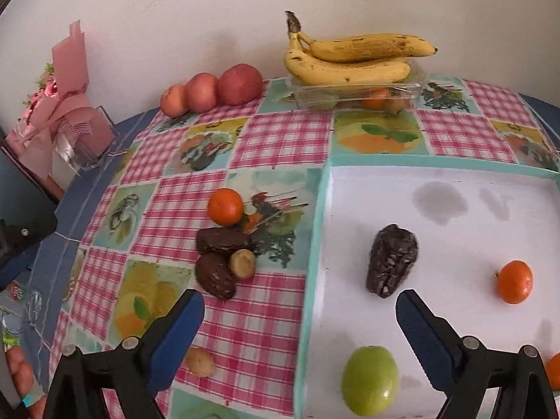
(1) Which is the narrower of the two in the real world, the small tan fruit at pixel (x=243, y=260) or the green fruit at pixel (x=371, y=373)?
[A] the small tan fruit
[B] the green fruit
Solution: [A]
(2) Which is it in the photo: is the small tan fruit at pixel (x=243, y=260) to the left or to the right of the white teal-rimmed tray at pixel (x=475, y=215)?
[A] left
[B] right
Solution: [A]
(3) Which way along the image's horizontal axis does the small tan fruit at pixel (x=243, y=260) need to go to meet the green fruit at pixel (x=371, y=373)? Choose left or right.
[A] right
[B] left
Solution: [A]
